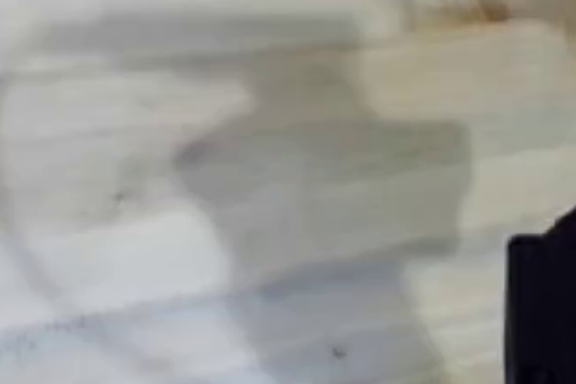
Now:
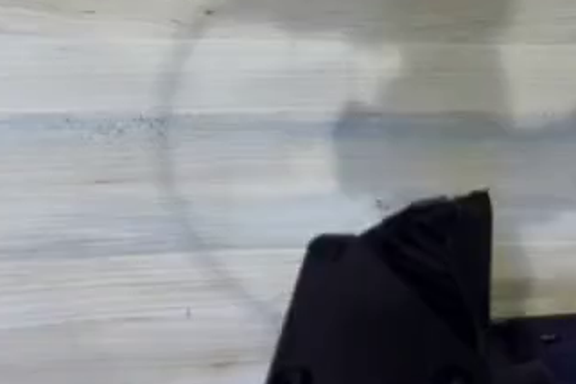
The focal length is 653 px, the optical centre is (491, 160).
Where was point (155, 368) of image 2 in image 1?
out of view
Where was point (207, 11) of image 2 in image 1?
[121, 195]
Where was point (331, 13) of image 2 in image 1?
[258, 172]
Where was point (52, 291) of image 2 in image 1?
out of view
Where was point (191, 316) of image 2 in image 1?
out of view
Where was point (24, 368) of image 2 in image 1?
out of view
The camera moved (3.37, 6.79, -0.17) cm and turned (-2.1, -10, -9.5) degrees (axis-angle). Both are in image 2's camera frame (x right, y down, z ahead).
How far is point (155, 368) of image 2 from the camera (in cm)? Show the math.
In image 1: out of view, so can't triangulate
Depth ≈ 43.6 cm
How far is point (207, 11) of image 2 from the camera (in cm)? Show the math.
In image 1: (121, 195)
Lens distortion: small
With the camera's turn undone = (121, 195) rotated by (2.1, 10, 9.5) degrees = (260, 121)
Parallax in y = 121 - 11 = 110 px
Pixels from centre = 121 - 160 = -39 px
Depth = (focal length * move down - pixels from centre * move ahead) / parallax = (653 * 6.79 - (-39) * (-0.17)) / 110 = (4433.87 - 6.63) / 110 = 4427.24 / 110 = 40.2 cm
